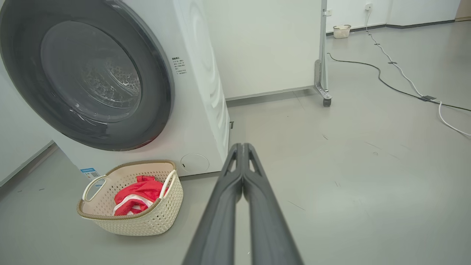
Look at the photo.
After the wrist spins the camera 180 degrees about its viewing axis, where does the cream basket at (149,223) appear, right or left?
=> right
Which half of a non-mirrored copy of this photo contains the white washing machine at (110,61), right or left?
=> left
If this image were displayed mirrored, would the cream basket at (149,223) show up on the right or left half?
=> right
